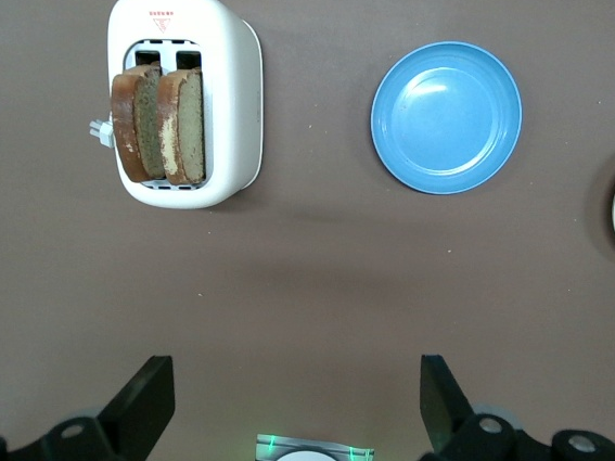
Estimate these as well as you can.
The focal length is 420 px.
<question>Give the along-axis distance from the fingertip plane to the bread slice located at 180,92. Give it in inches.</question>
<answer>Something like 8.5 inches.</answer>
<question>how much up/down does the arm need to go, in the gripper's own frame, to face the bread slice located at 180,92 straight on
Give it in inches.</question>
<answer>5.6 inches up relative to the gripper axis.</answer>
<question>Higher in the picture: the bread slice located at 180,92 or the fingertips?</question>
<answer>The bread slice located at 180,92 is higher in the picture.</answer>
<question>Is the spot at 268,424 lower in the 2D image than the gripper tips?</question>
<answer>Yes.</answer>
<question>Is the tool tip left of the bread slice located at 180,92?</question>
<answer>no</answer>
